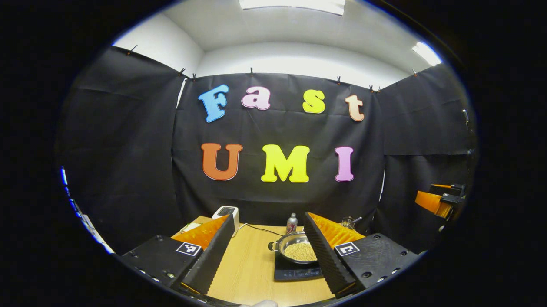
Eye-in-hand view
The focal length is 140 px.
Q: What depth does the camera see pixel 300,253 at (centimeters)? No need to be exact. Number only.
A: 48
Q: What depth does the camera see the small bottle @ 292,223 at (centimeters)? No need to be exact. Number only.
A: 68
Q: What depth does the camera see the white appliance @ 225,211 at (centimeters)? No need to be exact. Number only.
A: 72
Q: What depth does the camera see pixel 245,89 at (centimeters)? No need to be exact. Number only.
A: 95
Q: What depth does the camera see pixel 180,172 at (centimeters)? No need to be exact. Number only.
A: 89
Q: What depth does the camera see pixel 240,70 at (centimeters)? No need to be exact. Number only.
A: 102
